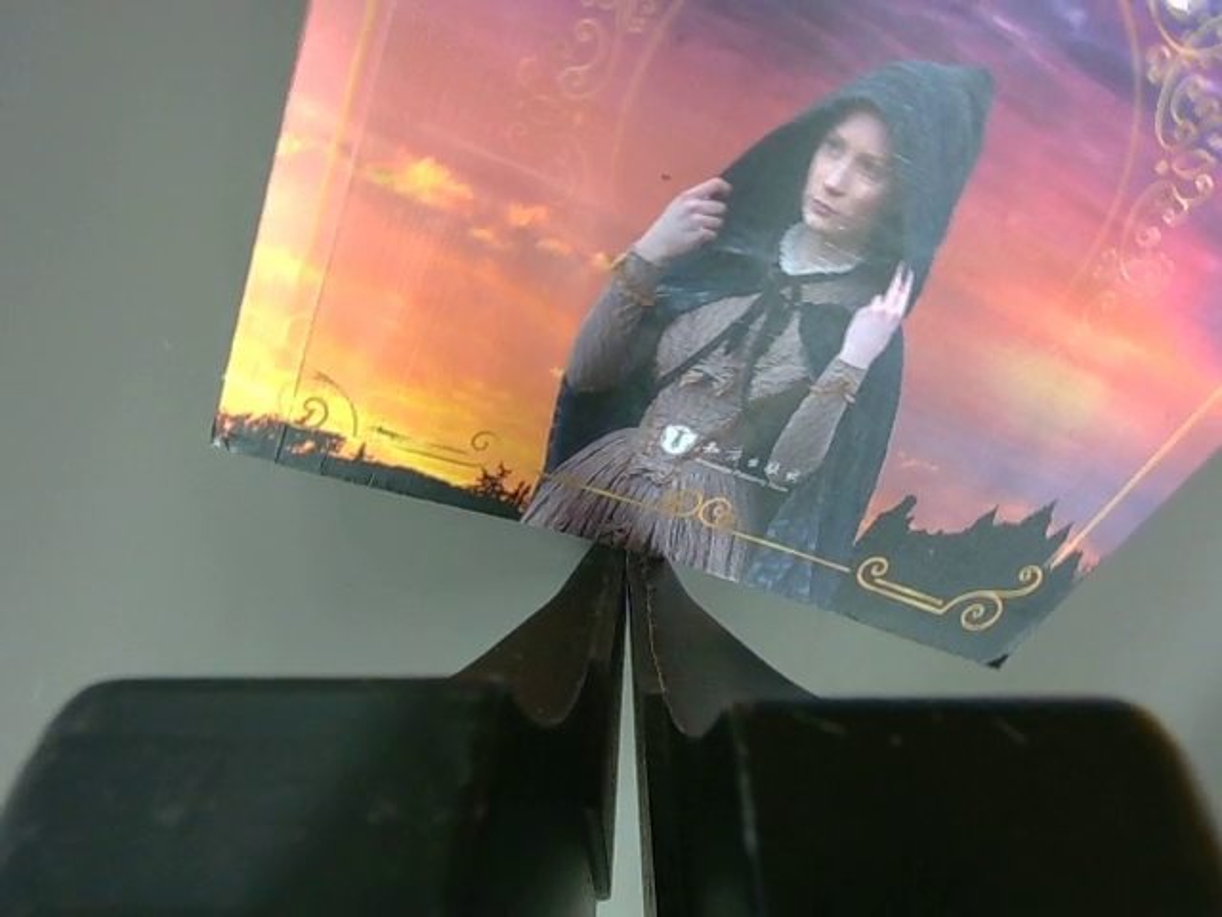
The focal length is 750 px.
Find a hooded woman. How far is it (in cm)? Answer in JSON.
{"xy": [728, 402], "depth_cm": 11.5}
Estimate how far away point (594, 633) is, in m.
0.10
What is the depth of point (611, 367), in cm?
11.0
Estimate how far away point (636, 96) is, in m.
0.09
